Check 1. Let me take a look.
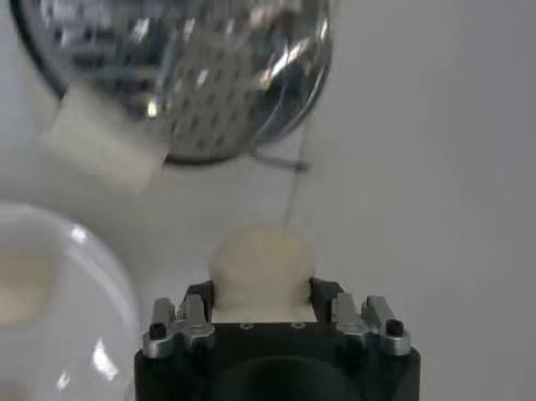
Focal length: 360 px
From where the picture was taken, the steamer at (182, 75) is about 36.4 centimetres away.
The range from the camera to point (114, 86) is 32.3 centimetres.
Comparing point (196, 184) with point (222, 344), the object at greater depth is point (196, 184).
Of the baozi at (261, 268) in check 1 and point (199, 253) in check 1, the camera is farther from point (199, 253) in check 1.
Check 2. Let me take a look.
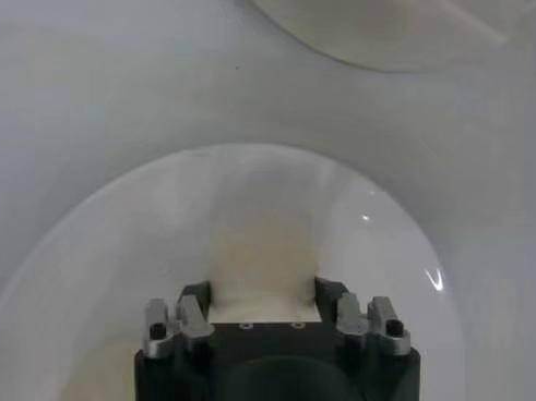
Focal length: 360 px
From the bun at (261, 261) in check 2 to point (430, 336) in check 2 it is 13.6 centimetres.
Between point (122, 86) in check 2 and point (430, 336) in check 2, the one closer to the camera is point (122, 86) in check 2.
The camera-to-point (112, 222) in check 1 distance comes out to 44.9 centimetres.
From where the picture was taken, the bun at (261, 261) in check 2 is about 23.8 centimetres away.
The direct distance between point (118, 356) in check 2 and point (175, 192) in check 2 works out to 10.6 centimetres.
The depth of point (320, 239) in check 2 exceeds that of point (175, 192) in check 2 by 4.0 centimetres.
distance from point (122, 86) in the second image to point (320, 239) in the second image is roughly 16.4 centimetres
